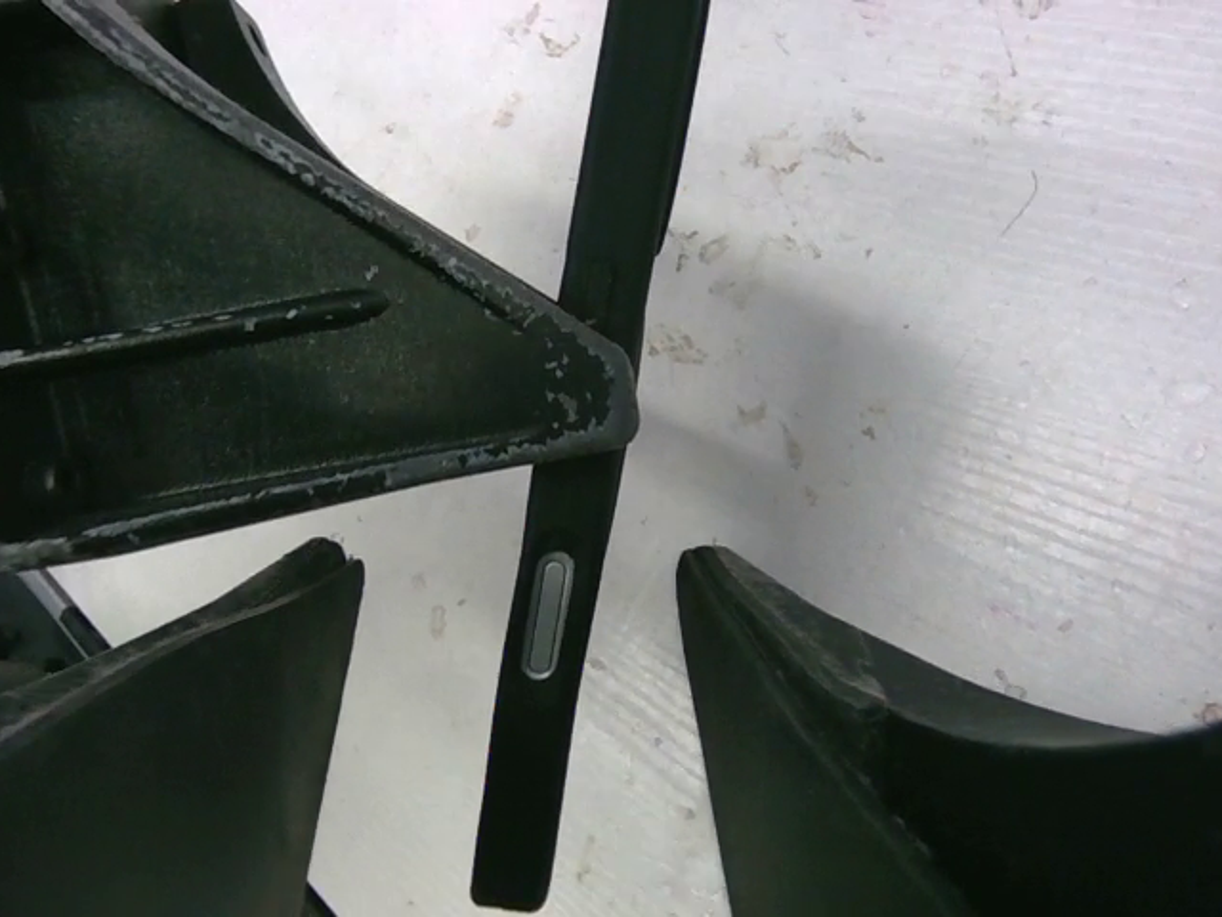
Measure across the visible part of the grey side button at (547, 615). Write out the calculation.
True size ≈ 1.8 cm
Edge pixels: (537, 680), (558, 553)
Apparent size = √((558 − 537)² + (680 − 553)²) = 129 px
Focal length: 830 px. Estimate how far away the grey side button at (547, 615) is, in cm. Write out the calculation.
Distance from the camera = focal length × true size / apparent size = 830 × 1.8 / 129 = 11.6 cm
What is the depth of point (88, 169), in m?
0.10
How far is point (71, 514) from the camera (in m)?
0.10
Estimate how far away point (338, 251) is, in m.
0.10
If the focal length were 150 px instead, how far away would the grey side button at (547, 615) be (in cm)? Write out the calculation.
Distance from the camera = focal length × true size / apparent size = 150 × 1.8 / 129 = 2.1 cm
